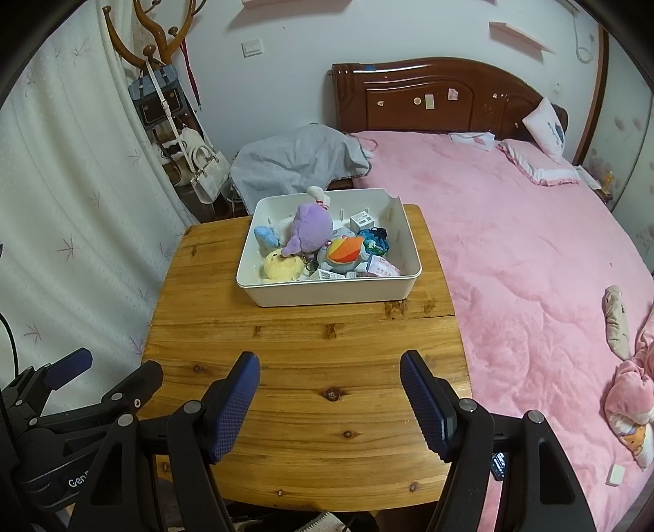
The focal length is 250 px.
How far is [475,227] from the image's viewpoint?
2.244ft

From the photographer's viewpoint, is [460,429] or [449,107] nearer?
[460,429]

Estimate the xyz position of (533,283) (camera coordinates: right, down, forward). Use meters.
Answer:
(0.600, -0.005, 0.558)

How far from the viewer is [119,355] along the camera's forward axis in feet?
1.55

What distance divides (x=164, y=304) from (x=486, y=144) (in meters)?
1.53

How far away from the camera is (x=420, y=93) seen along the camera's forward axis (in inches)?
34.66

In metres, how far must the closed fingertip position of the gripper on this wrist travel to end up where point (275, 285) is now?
0.28

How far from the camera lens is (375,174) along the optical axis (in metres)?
0.85

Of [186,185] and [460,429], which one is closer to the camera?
[460,429]

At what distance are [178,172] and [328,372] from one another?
0.96 metres

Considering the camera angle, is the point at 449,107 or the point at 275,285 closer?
the point at 275,285

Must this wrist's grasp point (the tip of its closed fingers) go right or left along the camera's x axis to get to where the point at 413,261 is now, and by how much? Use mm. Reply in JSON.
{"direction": "right", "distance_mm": 136}

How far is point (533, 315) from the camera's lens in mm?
506

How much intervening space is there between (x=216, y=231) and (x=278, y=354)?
15.29 inches

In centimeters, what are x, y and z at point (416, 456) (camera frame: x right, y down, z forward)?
(12.6, 24.9, 28.7)

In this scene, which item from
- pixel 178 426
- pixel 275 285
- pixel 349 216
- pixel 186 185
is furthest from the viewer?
pixel 186 185

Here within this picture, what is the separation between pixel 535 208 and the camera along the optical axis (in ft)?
2.42

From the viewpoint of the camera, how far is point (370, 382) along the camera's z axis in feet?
1.19

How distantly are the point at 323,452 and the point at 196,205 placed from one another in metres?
1.12

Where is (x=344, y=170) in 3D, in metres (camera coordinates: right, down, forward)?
(0.057, -0.440, 0.892)

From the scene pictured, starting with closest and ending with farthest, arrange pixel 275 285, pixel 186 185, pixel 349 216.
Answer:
pixel 275 285 → pixel 349 216 → pixel 186 185

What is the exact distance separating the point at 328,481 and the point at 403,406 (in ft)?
0.52

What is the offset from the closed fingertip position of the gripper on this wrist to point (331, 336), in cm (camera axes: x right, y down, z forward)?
(0.1, 4.9, 28.7)

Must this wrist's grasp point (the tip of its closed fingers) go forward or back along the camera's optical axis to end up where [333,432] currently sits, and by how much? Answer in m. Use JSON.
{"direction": "forward", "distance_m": 0.196}

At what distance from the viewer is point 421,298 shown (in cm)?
43.9

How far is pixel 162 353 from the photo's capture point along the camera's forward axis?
0.41 metres

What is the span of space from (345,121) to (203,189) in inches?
28.27
